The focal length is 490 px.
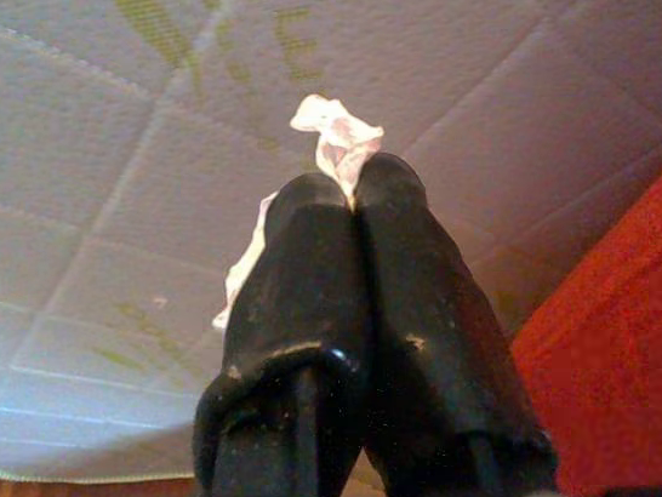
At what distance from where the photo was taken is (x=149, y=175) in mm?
192

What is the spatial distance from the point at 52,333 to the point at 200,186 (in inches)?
6.65

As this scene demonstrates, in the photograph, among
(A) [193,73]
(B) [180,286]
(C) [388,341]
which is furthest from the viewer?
(B) [180,286]

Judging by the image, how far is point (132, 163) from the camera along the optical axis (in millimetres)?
186

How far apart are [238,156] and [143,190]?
4.4 cm

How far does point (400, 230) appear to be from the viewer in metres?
0.068

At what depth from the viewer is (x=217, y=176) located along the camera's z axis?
7.68 inches

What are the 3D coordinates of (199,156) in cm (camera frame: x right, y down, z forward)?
(-5.0, -3.5, 18.6)

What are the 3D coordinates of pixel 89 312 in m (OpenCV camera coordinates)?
(-0.136, 0.036, 0.278)

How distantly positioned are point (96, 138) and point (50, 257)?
0.085 metres

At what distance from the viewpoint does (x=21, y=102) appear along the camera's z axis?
161 mm

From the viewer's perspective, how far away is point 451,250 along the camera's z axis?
0.069 meters

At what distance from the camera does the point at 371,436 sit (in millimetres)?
63

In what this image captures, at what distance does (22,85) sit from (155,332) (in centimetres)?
18.3

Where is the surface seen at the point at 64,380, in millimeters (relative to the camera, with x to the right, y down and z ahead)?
(-193, 95, 360)

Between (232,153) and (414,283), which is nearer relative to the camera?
(414,283)

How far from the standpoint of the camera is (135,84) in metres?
0.159

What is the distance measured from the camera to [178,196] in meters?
0.204

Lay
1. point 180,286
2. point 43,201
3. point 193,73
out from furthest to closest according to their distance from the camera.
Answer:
point 180,286 > point 43,201 > point 193,73

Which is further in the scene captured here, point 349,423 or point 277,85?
point 277,85

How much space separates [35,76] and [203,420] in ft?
0.464

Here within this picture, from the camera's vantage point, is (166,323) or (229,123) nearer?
(229,123)
